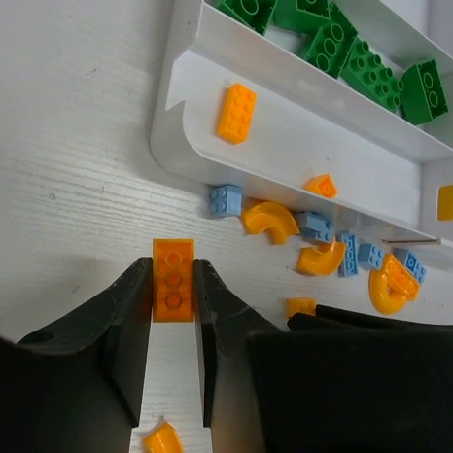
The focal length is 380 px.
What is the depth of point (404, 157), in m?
0.327
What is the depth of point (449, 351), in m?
0.033
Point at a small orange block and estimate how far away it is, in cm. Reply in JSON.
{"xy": [237, 110], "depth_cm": 22.4}
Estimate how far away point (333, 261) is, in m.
0.267
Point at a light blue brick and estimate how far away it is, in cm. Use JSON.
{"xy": [226, 197], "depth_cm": 21.4}
